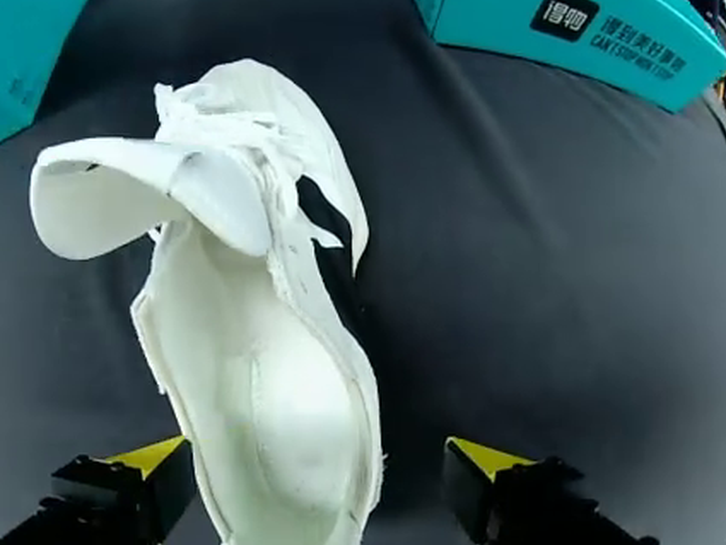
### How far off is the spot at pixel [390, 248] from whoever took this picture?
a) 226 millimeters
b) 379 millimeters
a

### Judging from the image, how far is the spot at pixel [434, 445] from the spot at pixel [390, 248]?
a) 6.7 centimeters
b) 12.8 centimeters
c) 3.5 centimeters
b

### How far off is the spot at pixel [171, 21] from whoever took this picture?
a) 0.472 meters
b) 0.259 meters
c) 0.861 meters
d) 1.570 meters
b

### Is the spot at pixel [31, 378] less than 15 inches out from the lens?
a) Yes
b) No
a

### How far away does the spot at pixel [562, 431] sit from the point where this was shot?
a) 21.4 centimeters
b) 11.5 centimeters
a

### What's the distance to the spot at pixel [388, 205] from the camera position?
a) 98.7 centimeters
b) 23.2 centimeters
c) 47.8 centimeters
b

